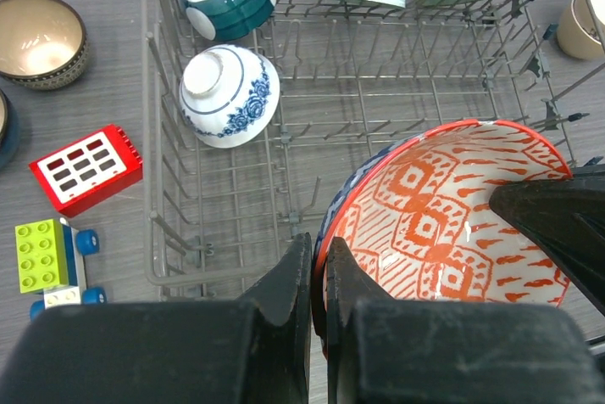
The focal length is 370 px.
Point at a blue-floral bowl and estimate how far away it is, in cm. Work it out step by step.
Location: (227, 86)
Edges: (188, 120), (272, 65)
Apparent span = √((272 - 188)² + (120 - 65)²) = 100 px
True span ≈ 10.8 cm
Depth = focal length × true span / apparent span = 370 × 10.8 / 100 = 40.0 cm
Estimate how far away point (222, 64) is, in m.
0.363
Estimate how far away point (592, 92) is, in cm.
61.3
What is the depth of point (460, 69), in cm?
57.1
